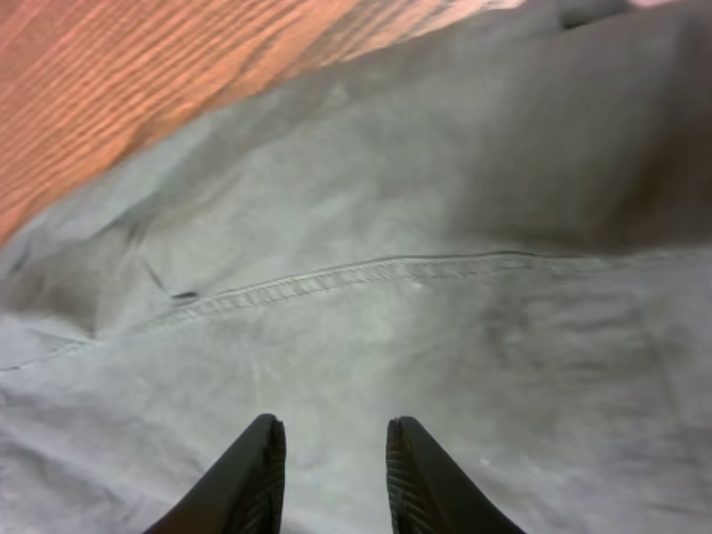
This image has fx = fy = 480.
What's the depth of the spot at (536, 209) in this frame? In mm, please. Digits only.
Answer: 164
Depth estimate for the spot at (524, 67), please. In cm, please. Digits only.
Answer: 15.4
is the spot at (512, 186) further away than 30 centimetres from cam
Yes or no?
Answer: no
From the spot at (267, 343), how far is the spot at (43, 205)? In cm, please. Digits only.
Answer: 15.9
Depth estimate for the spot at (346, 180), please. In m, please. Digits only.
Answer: 0.186
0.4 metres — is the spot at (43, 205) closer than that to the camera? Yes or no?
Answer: yes
